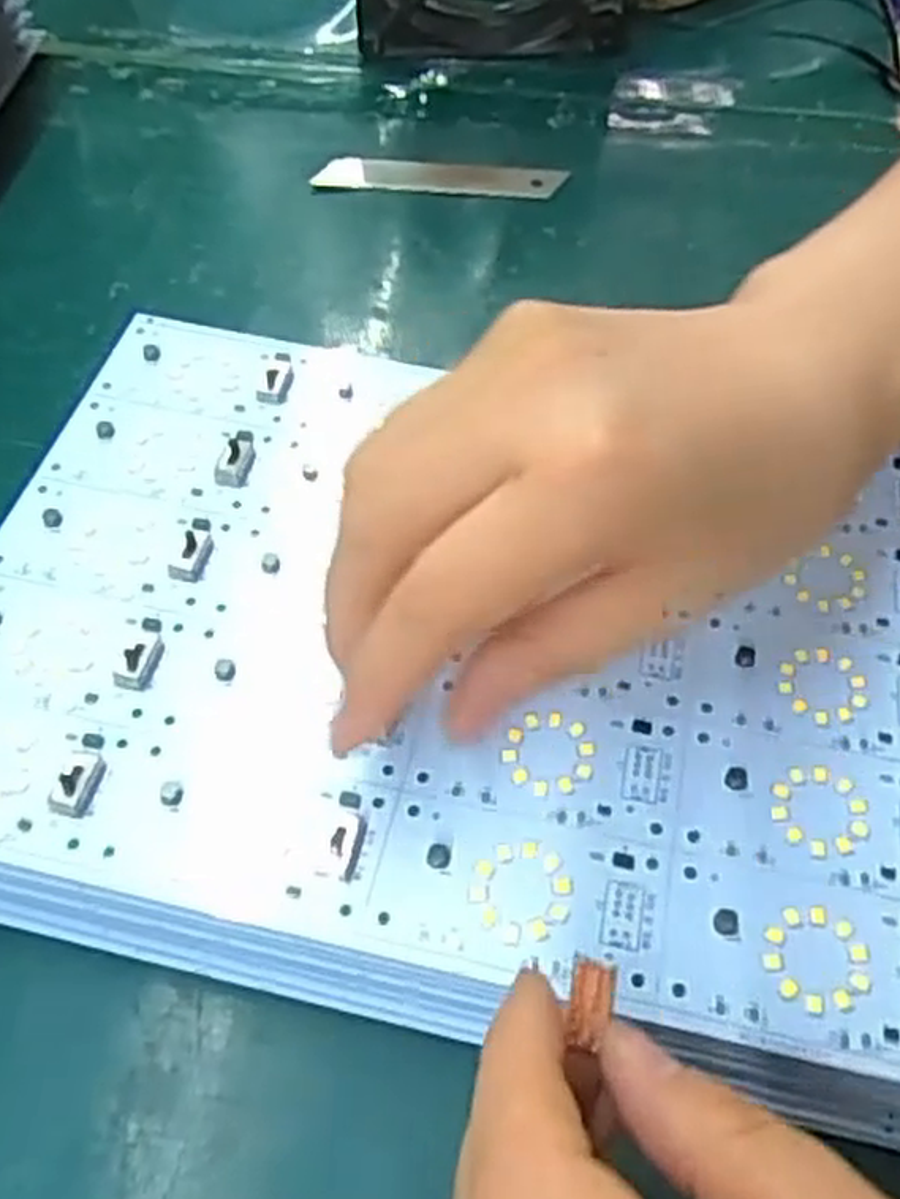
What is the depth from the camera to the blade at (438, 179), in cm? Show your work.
Edges: (316, 172), (564, 184)
Physical span parallel to the image plane ≈ 10.1 cm
Span in the image = sqrt((564 - 316)^2 + (184 - 172)^2) = 248 px
Focal length ≈ 1100 px
Distance from the camera = focal length * physical span / span in the image = 1100 * 10.1 / 248 = 44.8 cm
